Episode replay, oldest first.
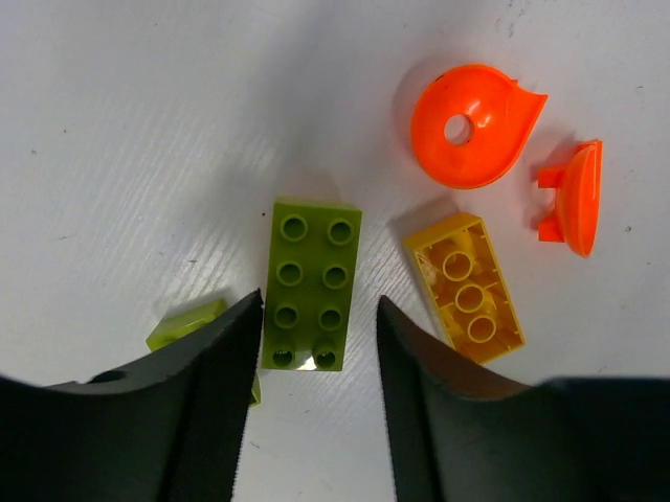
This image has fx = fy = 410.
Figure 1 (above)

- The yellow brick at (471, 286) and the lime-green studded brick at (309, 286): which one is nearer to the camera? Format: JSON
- {"result": "lime-green studded brick"}
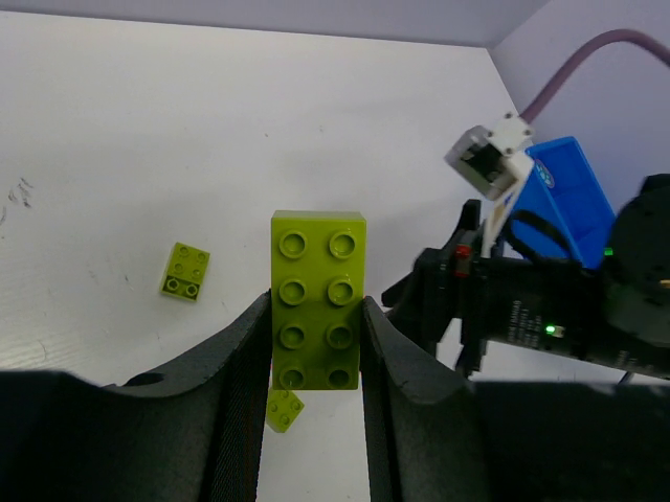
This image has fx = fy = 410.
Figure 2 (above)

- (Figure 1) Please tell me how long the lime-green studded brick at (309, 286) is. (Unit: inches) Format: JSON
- {"result_in": 2.4}
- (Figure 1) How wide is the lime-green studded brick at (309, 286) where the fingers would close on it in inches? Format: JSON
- {"result_in": 1.2}
